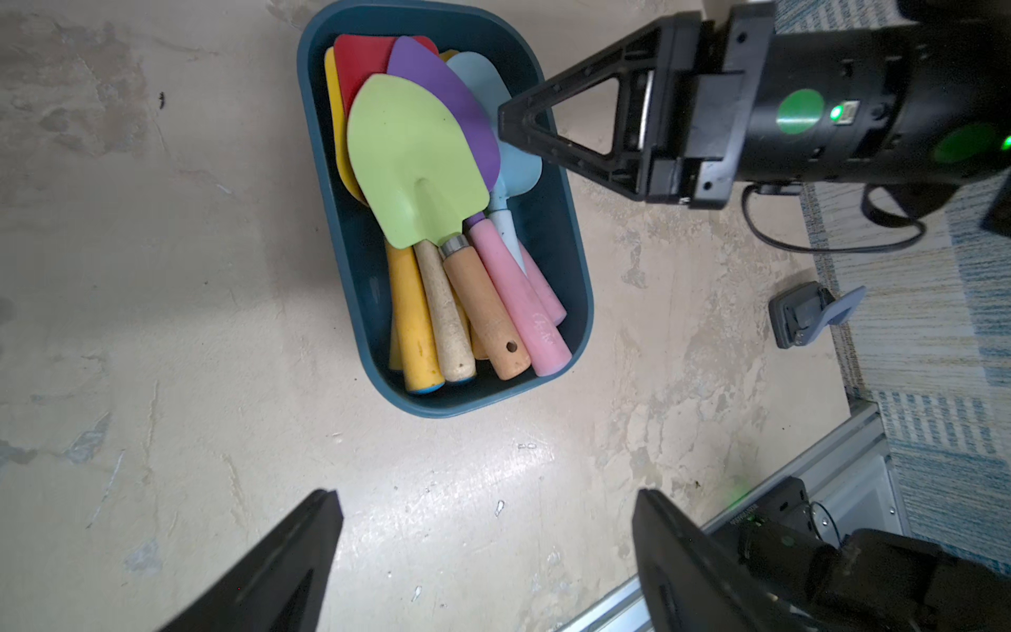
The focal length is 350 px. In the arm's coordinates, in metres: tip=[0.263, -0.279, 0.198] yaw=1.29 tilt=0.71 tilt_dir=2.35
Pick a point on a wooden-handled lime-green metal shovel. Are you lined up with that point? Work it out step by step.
Wooden-handled lime-green metal shovel: pixel (415, 159)
Where the gripper would land if it went straight down: (394, 413)
Error right in the image ≈ -0.001 m
Error up in the image ≈ 0.153 m
Image right, in the arm's axes = (cos(yaw), sin(yaw)) = (cos(1.29), sin(1.29)) = (0.277, 0.961)
Image up, in the arm's axes = (-sin(yaw), cos(yaw)) = (-0.961, 0.277)
Move = error right × image right + error up × image up = -0.001 × (0.277, 0.961) + 0.153 × (-0.961, 0.277) = (-0.147, 0.041) m
Target = tip + move = (0.263, -0.279) + (-0.147, 0.041) = (0.116, -0.238) m
Distance to move = √((-0.147)² + 0.041²) = 0.153 m
Lined up (within 0.02 m)? 0.153 ≥ 0.02, so no
